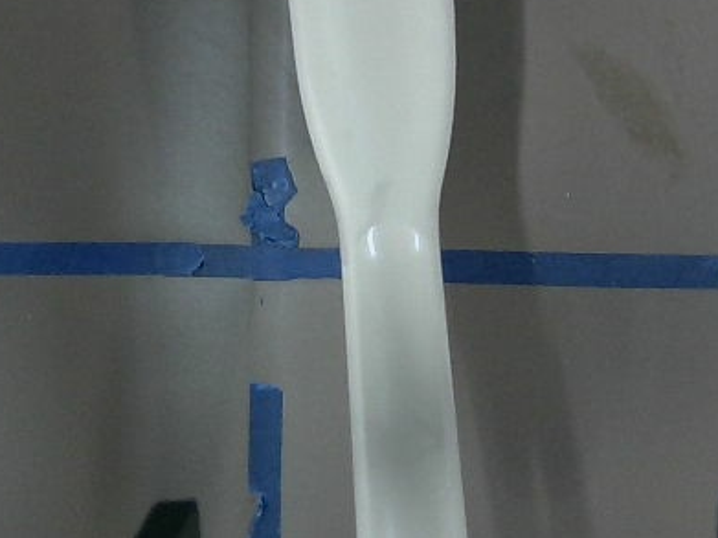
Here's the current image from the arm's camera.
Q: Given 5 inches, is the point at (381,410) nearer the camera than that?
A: No
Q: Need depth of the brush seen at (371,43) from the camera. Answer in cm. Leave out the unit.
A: 19.3
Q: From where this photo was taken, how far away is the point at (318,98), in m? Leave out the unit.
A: 0.197
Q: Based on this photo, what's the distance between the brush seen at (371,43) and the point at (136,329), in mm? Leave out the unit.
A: 120
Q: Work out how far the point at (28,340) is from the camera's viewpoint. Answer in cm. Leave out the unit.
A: 26.5
